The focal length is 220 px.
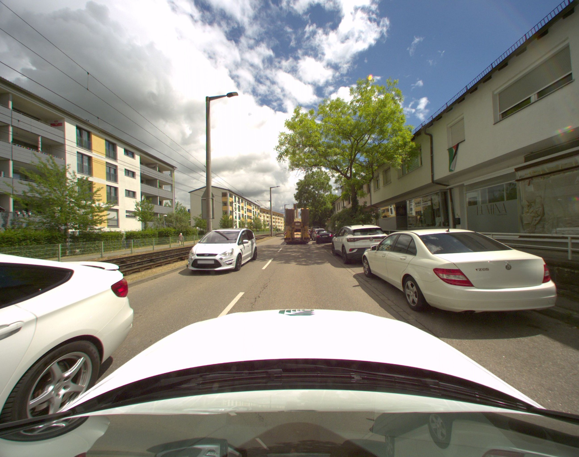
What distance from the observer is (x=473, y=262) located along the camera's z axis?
10.3 feet

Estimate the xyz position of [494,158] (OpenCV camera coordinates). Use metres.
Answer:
(7.82, -2.63, 8.44)

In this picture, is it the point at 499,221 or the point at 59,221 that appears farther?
the point at 59,221

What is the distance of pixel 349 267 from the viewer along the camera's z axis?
27.3 feet

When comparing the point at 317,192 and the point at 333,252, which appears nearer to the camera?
the point at 333,252

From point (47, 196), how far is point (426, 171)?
92.9ft

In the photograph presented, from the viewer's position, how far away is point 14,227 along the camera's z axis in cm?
1729

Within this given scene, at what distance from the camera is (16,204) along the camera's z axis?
18.0 m

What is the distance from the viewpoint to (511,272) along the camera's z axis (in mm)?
3122

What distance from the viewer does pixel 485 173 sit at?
382 inches

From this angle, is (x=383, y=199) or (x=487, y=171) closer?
(x=487, y=171)

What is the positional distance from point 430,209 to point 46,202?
29936 millimetres

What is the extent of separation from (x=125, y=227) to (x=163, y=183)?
12.5 metres

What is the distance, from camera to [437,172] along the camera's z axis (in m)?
11.6

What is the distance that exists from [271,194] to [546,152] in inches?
1468

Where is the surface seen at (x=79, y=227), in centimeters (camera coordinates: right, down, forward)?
(-1871, 0, 1892)

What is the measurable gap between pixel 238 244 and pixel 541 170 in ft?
35.3

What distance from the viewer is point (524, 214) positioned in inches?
308

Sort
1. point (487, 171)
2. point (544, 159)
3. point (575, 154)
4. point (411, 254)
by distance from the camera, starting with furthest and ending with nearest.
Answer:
point (487, 171) > point (544, 159) > point (575, 154) > point (411, 254)

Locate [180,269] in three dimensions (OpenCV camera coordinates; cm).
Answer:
(-439, 161, 839)

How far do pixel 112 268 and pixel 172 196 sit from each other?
41.8m

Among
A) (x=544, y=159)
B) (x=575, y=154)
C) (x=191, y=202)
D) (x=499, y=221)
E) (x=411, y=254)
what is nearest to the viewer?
(x=411, y=254)

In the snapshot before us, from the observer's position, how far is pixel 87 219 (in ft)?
56.0
